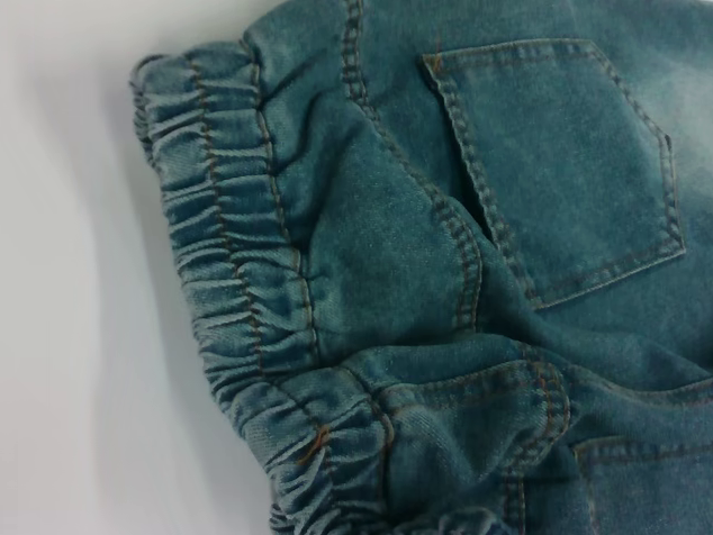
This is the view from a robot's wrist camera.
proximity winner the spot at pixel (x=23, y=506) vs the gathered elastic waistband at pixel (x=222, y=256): the spot at pixel (x=23, y=506)
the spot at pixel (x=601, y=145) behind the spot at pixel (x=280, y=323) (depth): 102 millimetres
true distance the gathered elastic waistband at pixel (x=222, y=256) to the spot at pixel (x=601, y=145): 200 millimetres
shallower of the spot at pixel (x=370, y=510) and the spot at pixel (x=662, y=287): the spot at pixel (x=370, y=510)
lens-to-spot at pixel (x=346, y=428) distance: 224 millimetres
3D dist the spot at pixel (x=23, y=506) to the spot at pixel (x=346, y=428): 96 millimetres
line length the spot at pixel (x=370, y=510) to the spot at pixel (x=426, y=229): 99 millimetres
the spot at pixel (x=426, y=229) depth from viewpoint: 249 millimetres
